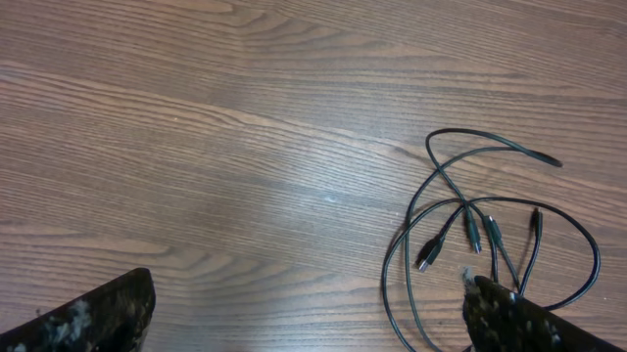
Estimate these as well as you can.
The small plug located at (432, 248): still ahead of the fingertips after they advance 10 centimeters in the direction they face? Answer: Yep
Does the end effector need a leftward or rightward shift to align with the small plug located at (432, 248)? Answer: right
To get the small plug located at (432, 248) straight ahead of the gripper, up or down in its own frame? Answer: Down
